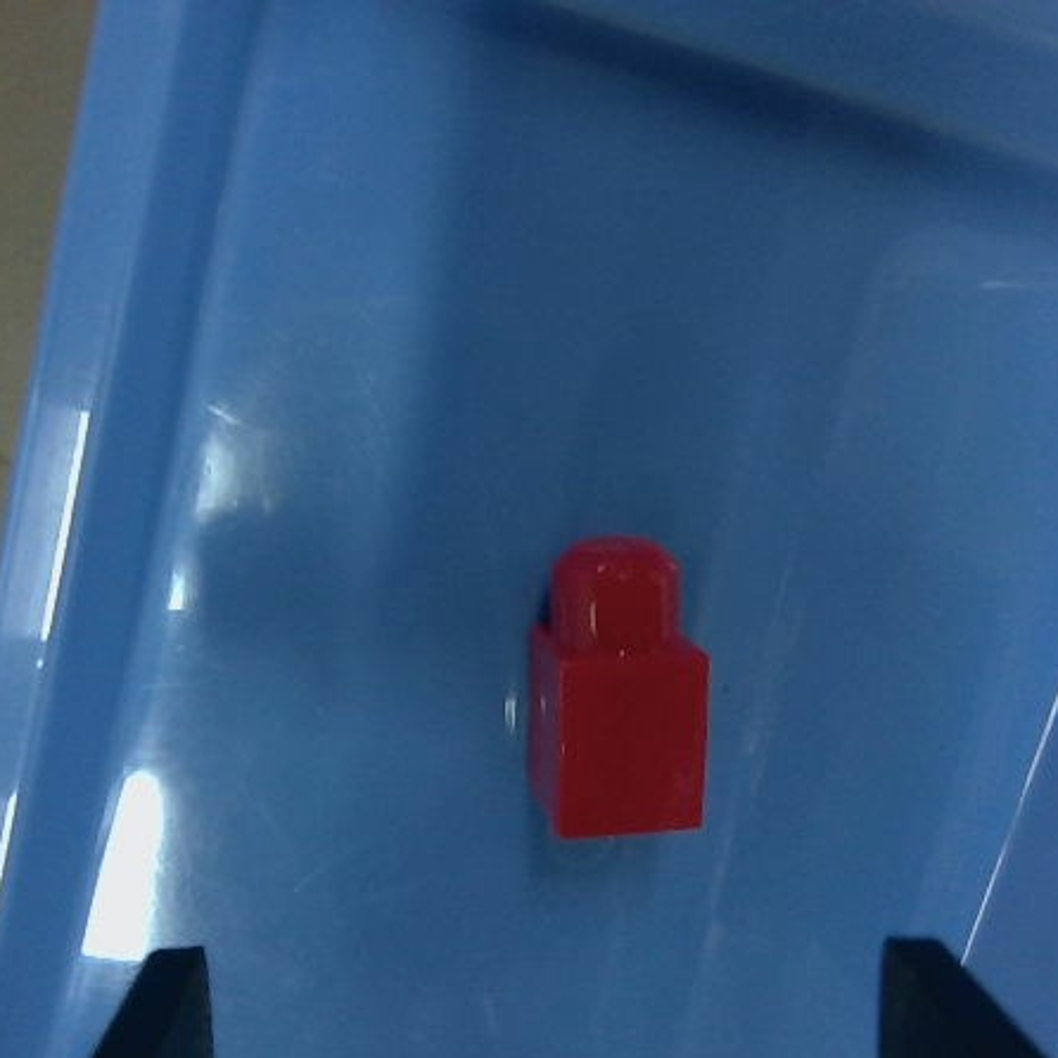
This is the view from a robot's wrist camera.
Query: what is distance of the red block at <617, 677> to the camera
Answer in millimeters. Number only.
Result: 205
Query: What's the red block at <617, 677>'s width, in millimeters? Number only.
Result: 33
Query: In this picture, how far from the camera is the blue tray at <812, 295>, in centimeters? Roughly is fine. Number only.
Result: 22
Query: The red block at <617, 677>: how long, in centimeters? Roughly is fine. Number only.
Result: 6
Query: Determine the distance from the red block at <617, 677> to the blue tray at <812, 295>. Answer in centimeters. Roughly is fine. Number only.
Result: 9
